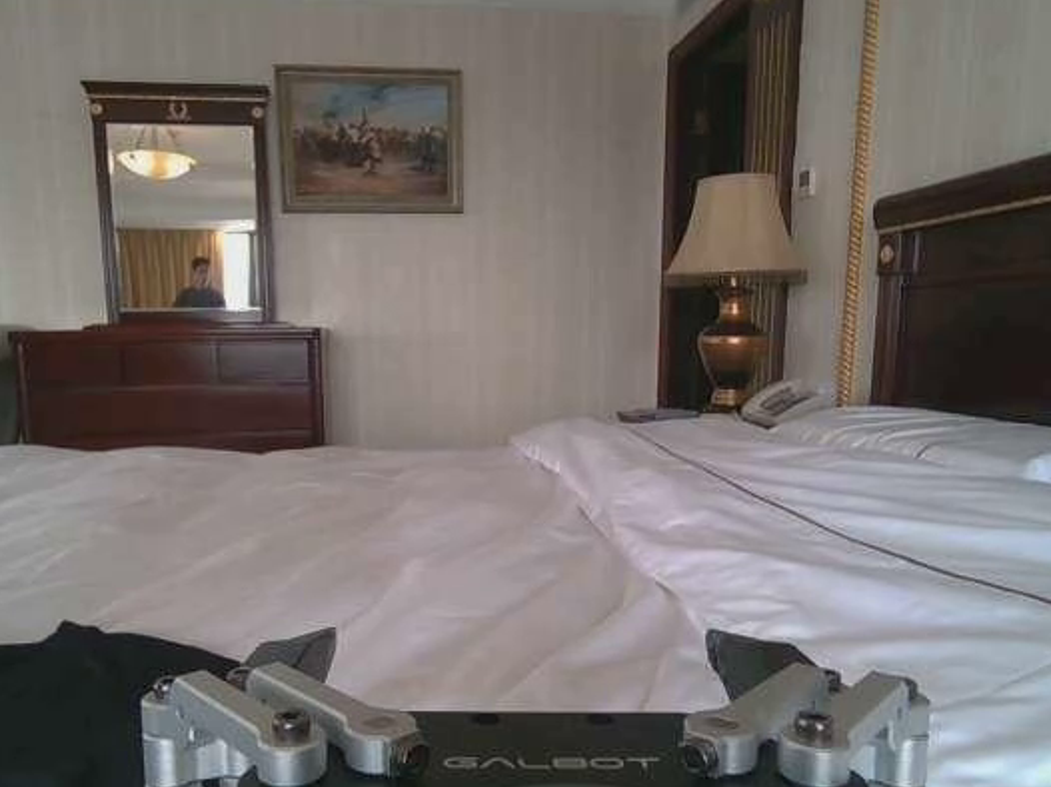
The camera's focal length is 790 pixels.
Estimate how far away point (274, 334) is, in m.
3.082
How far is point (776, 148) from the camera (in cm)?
258.5
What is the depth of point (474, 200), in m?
3.553
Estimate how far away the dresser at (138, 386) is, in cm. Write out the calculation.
Actual size: about 114.3 cm
Edges: (18, 385), (320, 388)
Apparent size = sqrt((320 - 18)^2 + (388 - 385)^2) = 302 px
Distance = focal length * actual size / apparent size = 790 * 114.3 / 302 = 299.0 cm
